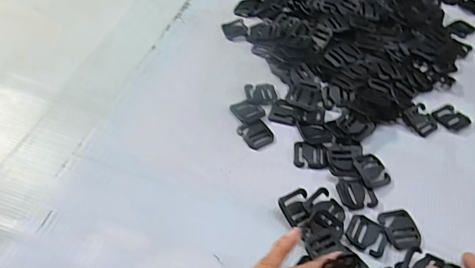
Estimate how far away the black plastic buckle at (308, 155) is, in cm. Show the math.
Endpoints: (293, 155), (326, 155)
Physical size ~ 3.3 cm
Apparent size = 326 - 293 = 33 px
Focal length ~ 390 px
Distance = focal length * physical size / apparent size = 390 * 3.3 / 33 = 39.0 cm
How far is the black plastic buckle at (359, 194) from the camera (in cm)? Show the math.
Endpoints: (337, 183), (375, 206)
Physical size ~ 4.2 cm
Apparent size = sqrt((375 - 337)**2 + (206 - 183)**2) = 44 px
Distance = focal length * physical size / apparent size = 390 * 4.2 / 44 = 37.2 cm
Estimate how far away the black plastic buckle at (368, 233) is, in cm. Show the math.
Endpoints: (349, 224), (385, 246)
Physical size ~ 3.7 cm
Apparent size = sqrt((385 - 349)**2 + (246 - 224)**2) = 42 px
Distance = focal length * physical size / apparent size = 390 * 3.7 / 42 = 34.4 cm
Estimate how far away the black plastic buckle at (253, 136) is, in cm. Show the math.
Endpoints: (244, 124), (263, 147)
Physical size ~ 3.2 cm
Apparent size = sqrt((263 - 244)**2 + (147 - 124)**2) = 30 px
Distance = focal length * physical size / apparent size = 390 * 3.2 / 30 = 41.6 cm
